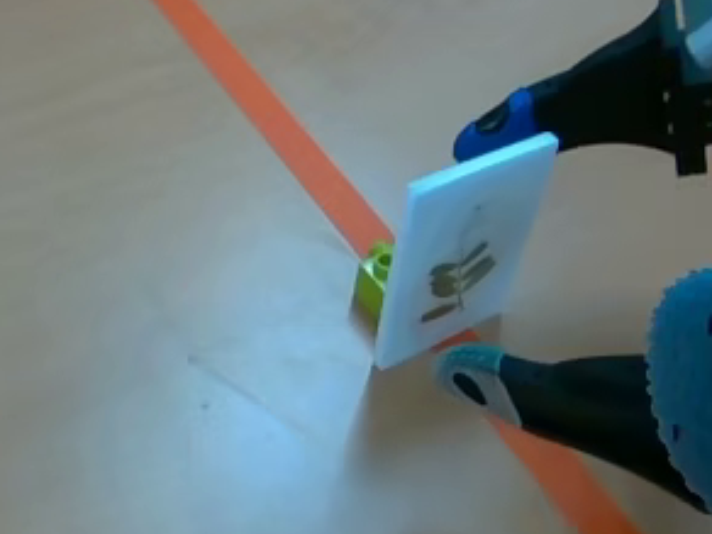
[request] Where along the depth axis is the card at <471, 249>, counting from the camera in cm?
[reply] 34.6
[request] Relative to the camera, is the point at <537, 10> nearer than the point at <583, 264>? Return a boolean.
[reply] false
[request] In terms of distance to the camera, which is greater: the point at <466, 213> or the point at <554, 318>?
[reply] point at <554, 318>
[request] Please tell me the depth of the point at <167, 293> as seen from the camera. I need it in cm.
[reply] 38.4
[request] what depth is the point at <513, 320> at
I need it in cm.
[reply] 40.2
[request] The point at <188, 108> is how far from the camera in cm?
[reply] 45.3
